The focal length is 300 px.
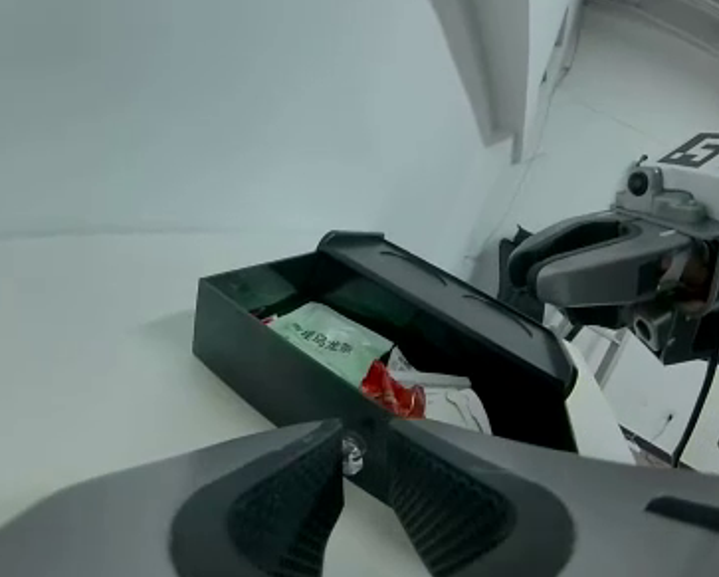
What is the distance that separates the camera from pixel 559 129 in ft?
6.275

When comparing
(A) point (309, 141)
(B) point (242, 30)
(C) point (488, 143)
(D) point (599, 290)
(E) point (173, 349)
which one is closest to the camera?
(D) point (599, 290)

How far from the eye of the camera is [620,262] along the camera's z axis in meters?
0.133

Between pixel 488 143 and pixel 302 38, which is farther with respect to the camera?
pixel 488 143

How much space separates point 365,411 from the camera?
0.441ft

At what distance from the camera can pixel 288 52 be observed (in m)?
0.332

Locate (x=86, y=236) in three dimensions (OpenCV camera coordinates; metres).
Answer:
(-0.279, -0.050, 0.240)

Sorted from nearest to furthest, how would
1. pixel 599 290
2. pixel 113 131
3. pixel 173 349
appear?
1. pixel 599 290
2. pixel 173 349
3. pixel 113 131

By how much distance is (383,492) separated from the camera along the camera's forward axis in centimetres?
14.2

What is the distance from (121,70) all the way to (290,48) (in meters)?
0.223

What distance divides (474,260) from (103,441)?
250.2cm

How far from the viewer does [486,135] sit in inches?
56.85

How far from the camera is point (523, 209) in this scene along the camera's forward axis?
2.134 metres

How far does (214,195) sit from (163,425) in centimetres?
31.9

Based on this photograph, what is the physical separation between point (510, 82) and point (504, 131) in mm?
607

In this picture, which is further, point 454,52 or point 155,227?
point 454,52

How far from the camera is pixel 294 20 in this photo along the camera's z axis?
308 mm

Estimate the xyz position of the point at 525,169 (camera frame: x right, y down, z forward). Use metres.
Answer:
(1.315, -0.934, 2.075)

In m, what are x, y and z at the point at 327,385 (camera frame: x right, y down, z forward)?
(-0.015, 0.047, 0.140)

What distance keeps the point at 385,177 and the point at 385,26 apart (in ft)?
1.187

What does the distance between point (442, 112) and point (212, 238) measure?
819 mm

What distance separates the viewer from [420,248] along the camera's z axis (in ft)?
4.584

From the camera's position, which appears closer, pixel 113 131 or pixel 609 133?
pixel 113 131
